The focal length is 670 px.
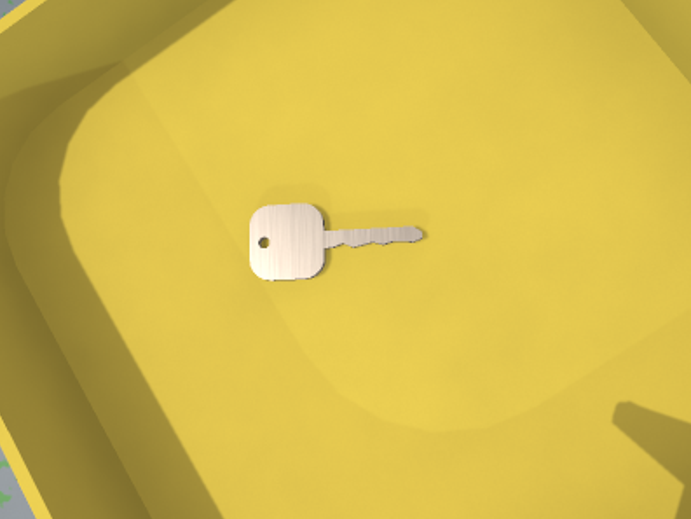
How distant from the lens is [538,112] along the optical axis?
225 millimetres

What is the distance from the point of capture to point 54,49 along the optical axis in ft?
0.72

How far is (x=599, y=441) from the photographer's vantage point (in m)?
0.21

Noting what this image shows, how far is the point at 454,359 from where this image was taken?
0.22 m

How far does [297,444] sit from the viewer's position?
0.22 metres

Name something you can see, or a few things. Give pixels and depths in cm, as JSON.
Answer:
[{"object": "key", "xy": [306, 242], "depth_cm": 22.7}, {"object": "bin", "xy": [466, 371], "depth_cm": 21.9}]

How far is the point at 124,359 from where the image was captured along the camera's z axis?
9.24 inches

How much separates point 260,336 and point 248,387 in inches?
0.68

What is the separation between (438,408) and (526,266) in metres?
0.05

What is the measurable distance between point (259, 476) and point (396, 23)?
161 millimetres

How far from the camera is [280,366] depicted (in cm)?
22.7

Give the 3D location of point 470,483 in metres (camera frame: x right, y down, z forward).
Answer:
(0.039, 0.070, 0.216)

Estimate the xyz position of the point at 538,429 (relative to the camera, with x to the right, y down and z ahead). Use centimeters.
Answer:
(6.0, 5.3, 21.5)

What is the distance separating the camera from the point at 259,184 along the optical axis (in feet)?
0.77
